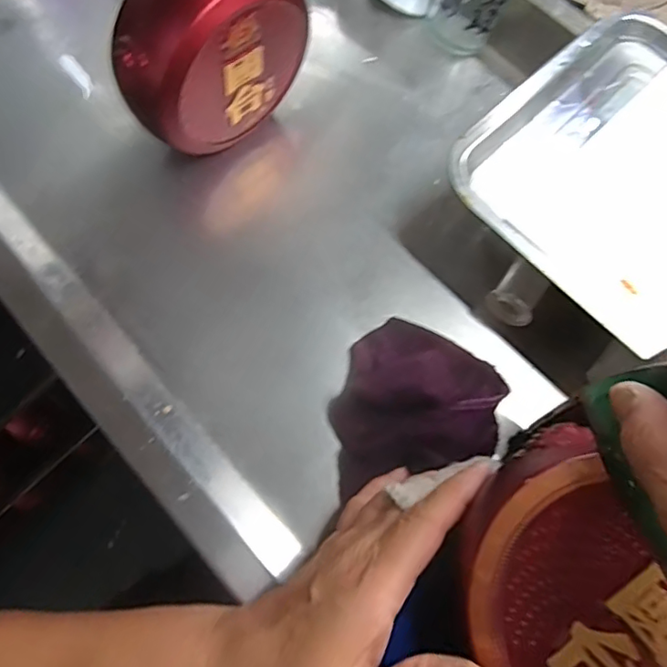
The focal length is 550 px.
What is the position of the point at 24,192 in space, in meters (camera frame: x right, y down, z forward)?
(-0.362, -0.165, 0.620)

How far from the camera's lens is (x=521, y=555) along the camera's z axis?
238 mm

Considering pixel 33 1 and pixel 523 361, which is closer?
pixel 523 361

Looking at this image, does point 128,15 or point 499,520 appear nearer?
point 499,520

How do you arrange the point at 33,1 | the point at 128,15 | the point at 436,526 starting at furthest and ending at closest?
the point at 33,1 > the point at 128,15 > the point at 436,526

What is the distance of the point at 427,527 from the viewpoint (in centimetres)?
26.0

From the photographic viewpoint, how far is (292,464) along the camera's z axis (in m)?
0.346

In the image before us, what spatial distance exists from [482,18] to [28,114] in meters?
0.468

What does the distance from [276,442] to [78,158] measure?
476 mm

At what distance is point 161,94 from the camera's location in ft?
1.067

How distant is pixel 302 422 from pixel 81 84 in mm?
472

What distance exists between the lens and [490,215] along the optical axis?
33.7 centimetres

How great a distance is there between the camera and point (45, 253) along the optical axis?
36.9cm

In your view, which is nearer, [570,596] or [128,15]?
[570,596]

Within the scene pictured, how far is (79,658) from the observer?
26.5cm

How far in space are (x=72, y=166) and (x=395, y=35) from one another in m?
0.409

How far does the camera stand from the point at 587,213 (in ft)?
1.233

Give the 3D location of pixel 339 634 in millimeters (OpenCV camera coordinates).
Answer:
(2, 121, 240)

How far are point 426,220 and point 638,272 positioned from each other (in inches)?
5.72

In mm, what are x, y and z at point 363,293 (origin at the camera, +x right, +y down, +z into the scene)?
(21, -30, 389)

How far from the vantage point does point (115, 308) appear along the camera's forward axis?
1.203ft

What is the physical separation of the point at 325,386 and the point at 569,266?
6.78 inches

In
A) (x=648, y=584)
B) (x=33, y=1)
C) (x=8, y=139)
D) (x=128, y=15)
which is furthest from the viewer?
(x=8, y=139)
